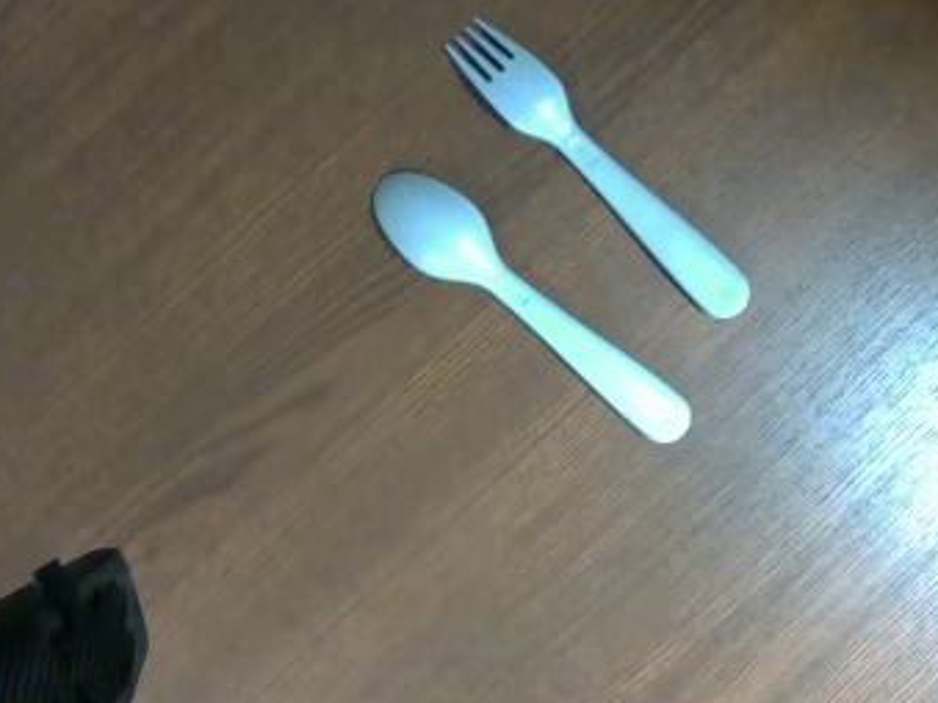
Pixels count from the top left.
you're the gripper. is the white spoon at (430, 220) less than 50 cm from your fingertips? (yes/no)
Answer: Yes
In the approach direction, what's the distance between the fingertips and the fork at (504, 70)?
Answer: 28.1 cm
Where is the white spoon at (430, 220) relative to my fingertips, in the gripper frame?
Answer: 5.8 cm left; 5.7 cm down; 25.7 cm forward
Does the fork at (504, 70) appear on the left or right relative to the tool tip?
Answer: Left
